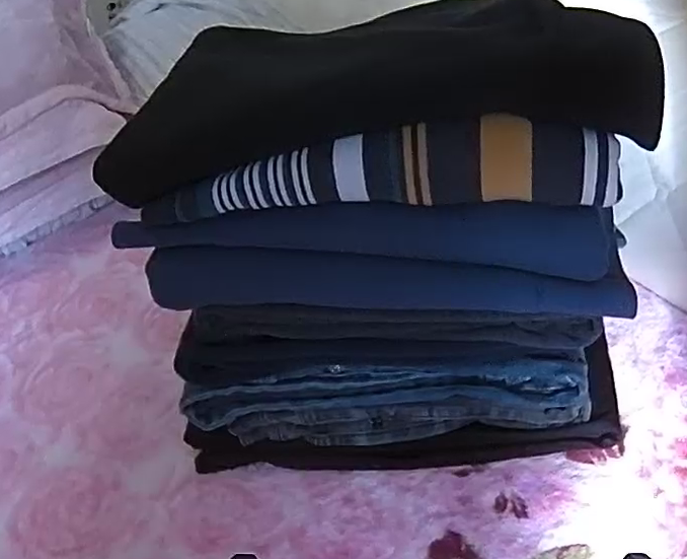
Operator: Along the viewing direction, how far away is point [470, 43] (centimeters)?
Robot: 44.4 centimeters
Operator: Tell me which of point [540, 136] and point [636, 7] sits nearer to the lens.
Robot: point [540, 136]
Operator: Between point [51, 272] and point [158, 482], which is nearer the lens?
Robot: point [158, 482]
